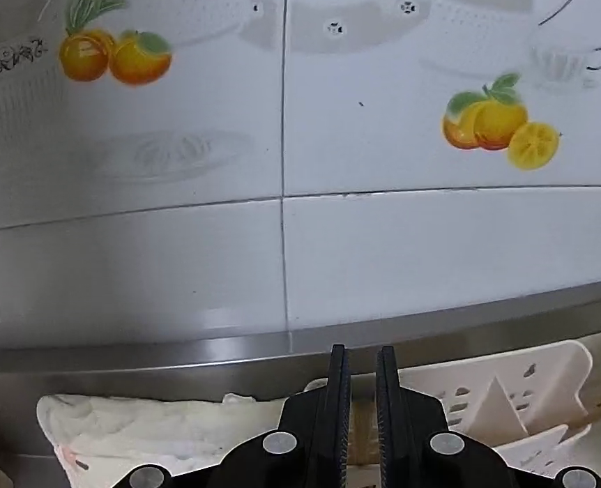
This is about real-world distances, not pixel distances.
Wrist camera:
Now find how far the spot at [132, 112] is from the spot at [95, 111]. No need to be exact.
It's about 2 centimeters.
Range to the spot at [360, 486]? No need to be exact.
Estimated at 21 centimeters.
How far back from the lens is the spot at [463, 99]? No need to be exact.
It's roughly 24 centimeters from the lens.
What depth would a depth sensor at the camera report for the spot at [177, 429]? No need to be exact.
Depth: 28 centimeters.
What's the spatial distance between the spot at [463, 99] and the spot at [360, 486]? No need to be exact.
Estimated: 24 centimeters.
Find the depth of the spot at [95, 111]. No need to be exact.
It's about 21 centimeters away.
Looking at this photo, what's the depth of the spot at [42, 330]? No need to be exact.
Maybe 29 centimeters.
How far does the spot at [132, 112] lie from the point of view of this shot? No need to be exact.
Close to 22 centimeters.
